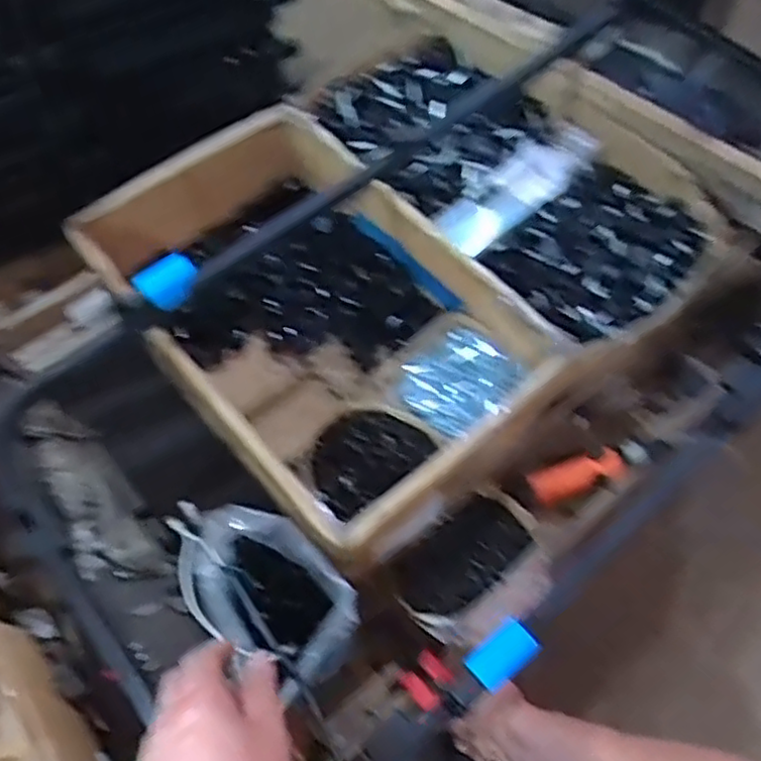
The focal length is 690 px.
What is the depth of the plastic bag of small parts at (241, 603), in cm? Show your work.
Opposite edges: (177, 504), (339, 666)
True size ~ 23.0 cm
Apparent size = sqrt((339 - 177)**2 + (666 - 504)**2) = 229 px
Depth = focal length * true size / apparent size = 690 * 23.0 / 229 = 69.3 cm
